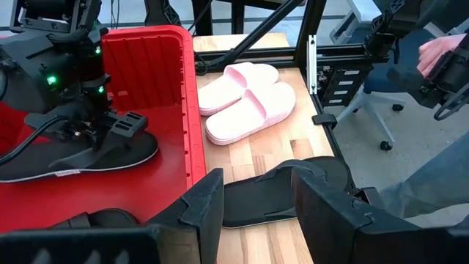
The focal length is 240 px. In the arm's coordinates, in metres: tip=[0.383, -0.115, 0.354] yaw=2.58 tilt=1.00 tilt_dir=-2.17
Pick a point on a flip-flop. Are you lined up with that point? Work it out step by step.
Flip-flop: pixel (259, 204)
Going straight down, the gripper lands: below the picture
Error right in the picture ~ 0.052 m
Error up in the picture ~ 0.114 m
Picture right, in the arm's axes = (cos(yaw), sin(yaw)) = (cos(2.58), sin(2.58)) = (-0.846, 0.533)
Picture up, in the arm's axes = (-sin(yaw), cos(yaw)) = (-0.533, -0.846)
Move = error right * picture right + error up * picture up = 0.052 * (-0.846, 0.533) + 0.114 * (-0.533, -0.846) = (-0.105, -0.069) m
New position = tip + move = (0.383, -0.115) + (-0.105, -0.069) = (0.278, -0.184) m
Length of the move = sqrt((-0.105)**2 + (-0.069)**2) = 0.126 m
Lined up (within 0.02 m)? 0.126 >= 0.02, so no
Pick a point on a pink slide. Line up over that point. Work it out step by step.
Pink slide: pixel (266, 105)
Going straight down, the gripper lands: below the picture
Error right in the picture ~ 0.074 m
Error up in the picture ~ 0.328 m
Picture right, in the arm's axes = (cos(yaw), sin(yaw)) = (cos(2.58), sin(2.58)) = (-0.846, 0.533)
Picture up, in the arm's axes = (-sin(yaw), cos(yaw)) = (-0.533, -0.846)
Move = error right * picture right + error up * picture up = 0.074 * (-0.846, 0.533) + 0.328 * (-0.533, -0.846) = (-0.237, -0.238) m
New position = tip + move = (0.383, -0.115) + (-0.237, -0.238) = (0.146, -0.353) m
Length of the move = sqrt((-0.237)**2 + (-0.238)**2) = 0.336 m
Lined up before moving (within 0.02 m)? 0.336 >= 0.02, so no
